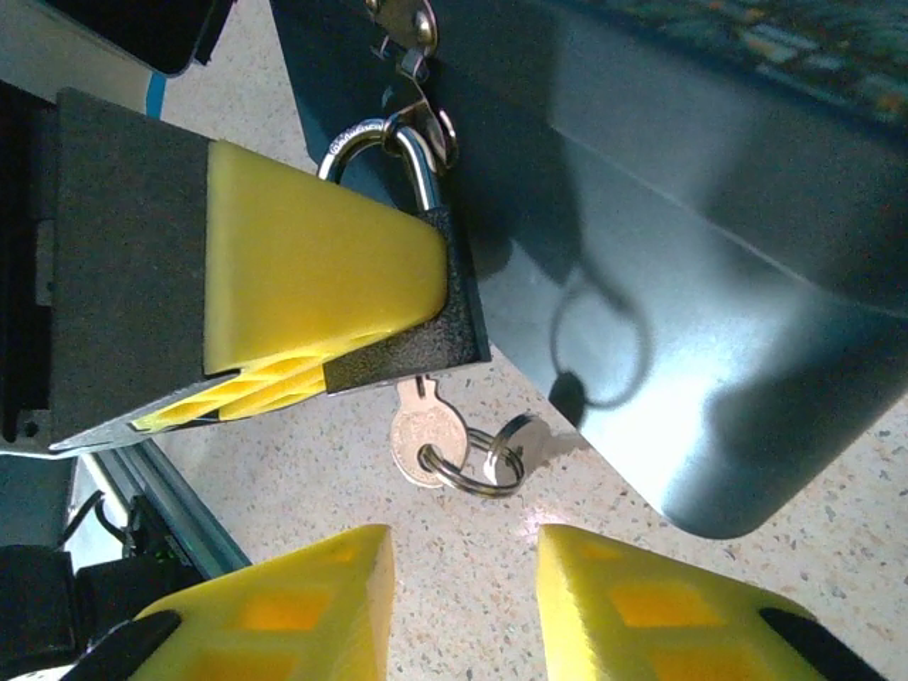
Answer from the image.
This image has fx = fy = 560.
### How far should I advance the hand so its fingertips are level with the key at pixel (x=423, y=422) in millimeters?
roughly 15 millimeters

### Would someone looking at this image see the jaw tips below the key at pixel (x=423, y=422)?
yes

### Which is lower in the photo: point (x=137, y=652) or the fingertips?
point (x=137, y=652)

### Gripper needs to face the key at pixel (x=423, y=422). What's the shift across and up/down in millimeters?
left 7 millimeters, then up 16 millimeters

